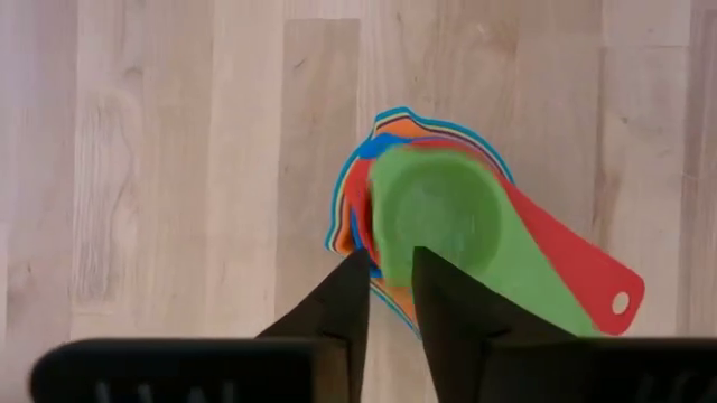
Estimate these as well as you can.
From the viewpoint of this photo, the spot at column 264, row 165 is 0.227 metres away.
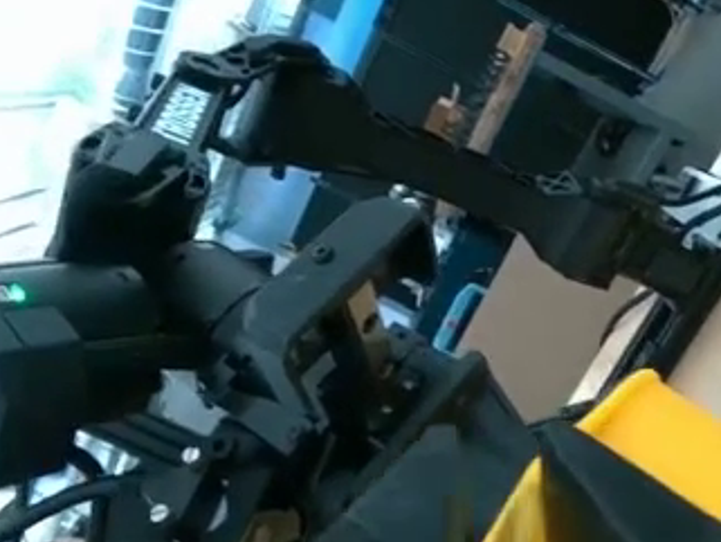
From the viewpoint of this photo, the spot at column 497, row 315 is 2.376 metres away.
